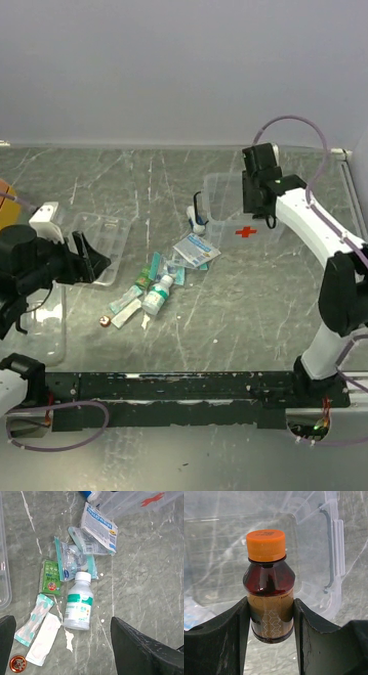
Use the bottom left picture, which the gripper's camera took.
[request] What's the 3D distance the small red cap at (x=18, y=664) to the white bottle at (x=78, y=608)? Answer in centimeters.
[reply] Roughly 12.9 centimetres.
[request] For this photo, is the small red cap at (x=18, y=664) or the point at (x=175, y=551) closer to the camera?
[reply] The small red cap at (x=18, y=664).
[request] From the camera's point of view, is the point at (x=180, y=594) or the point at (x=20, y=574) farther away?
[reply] The point at (x=180, y=594).
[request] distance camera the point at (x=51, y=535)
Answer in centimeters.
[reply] Roughly 38.8 centimetres.
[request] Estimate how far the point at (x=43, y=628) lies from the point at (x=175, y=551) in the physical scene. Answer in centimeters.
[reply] Roughly 42.8 centimetres.
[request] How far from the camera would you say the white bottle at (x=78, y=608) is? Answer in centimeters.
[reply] Roughly 33.9 centimetres.
